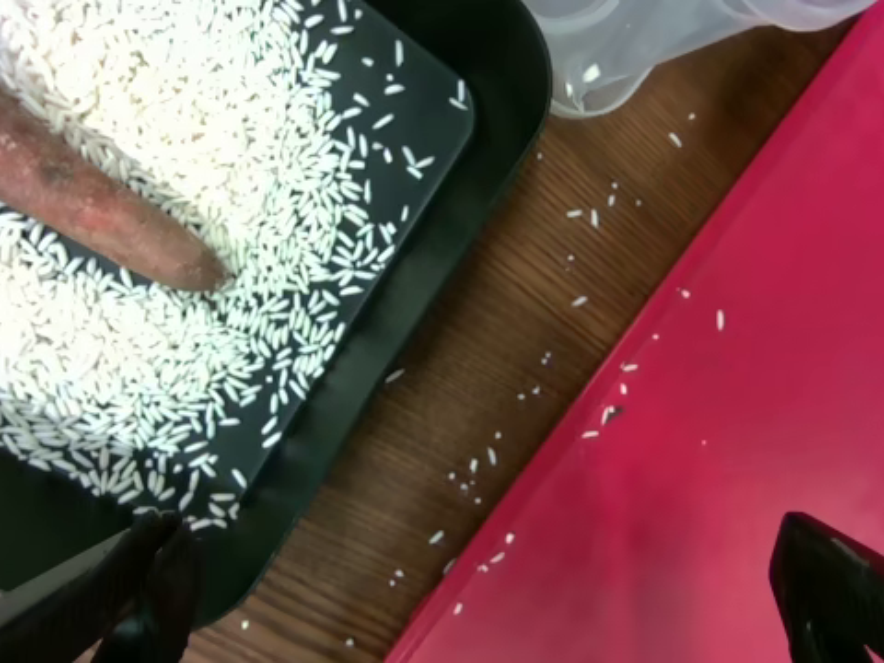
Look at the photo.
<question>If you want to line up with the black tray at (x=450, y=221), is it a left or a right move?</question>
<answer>left</answer>
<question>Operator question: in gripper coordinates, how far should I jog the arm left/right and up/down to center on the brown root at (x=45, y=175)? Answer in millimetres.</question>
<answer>left by 106 mm / up by 44 mm</answer>
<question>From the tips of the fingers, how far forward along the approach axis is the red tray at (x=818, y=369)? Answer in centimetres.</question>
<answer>14.0 cm</answer>
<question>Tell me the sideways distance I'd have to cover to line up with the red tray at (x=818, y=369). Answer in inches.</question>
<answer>right by 5.3 in</answer>
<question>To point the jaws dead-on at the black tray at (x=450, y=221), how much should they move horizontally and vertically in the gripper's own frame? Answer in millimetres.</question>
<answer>left by 10 mm / up by 24 mm</answer>
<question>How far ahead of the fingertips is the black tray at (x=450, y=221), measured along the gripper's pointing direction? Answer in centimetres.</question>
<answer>10.2 cm</answer>
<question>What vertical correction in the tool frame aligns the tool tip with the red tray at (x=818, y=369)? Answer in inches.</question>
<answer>down by 1.9 in</answer>
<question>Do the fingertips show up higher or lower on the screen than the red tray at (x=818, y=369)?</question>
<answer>lower</answer>
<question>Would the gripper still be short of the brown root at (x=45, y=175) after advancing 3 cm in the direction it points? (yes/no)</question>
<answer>yes</answer>
